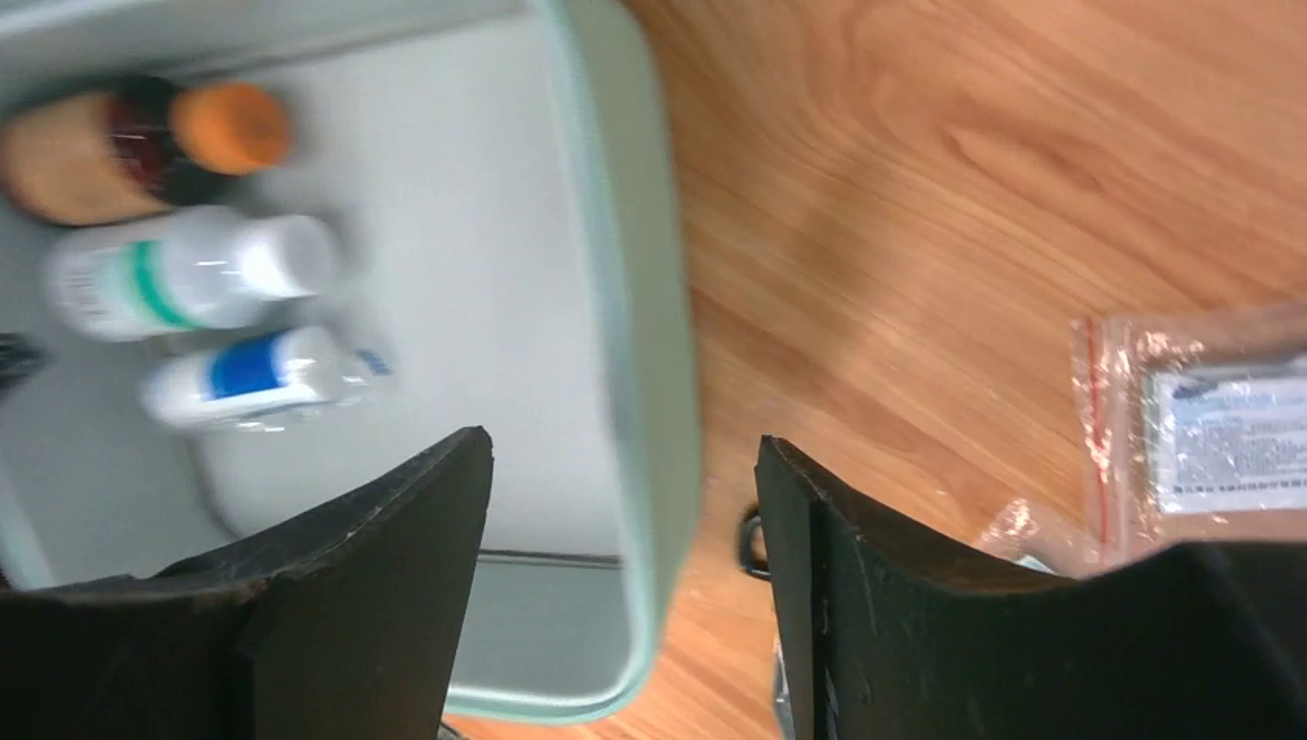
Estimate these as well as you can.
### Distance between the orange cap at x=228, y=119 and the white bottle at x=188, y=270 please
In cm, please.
I'd say 5.4 cm.

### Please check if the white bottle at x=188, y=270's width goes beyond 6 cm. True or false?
False

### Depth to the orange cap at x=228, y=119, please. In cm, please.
21.6 cm from the camera.

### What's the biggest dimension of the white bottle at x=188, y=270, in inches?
4.3 in end to end.

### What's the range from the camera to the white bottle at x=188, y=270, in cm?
About 22.8 cm.

